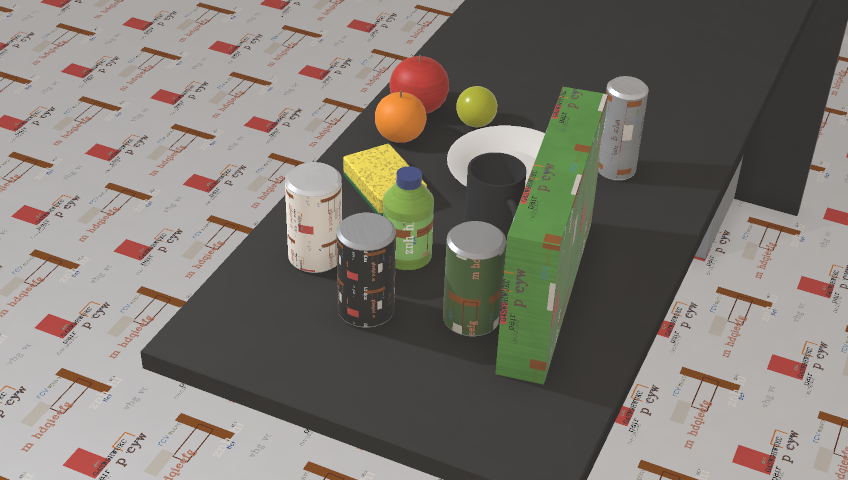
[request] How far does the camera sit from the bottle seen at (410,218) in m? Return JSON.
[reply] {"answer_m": 1.56}
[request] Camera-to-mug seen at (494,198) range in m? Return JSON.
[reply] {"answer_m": 1.57}
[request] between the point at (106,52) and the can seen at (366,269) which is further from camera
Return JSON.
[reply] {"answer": "point at (106,52)"}
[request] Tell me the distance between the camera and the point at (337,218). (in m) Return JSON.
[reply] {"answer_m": 1.57}
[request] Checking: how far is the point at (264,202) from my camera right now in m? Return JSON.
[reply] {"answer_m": 3.18}
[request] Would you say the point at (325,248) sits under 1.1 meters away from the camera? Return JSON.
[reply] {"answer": false}
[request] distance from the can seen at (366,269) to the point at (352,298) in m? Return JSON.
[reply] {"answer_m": 0.05}
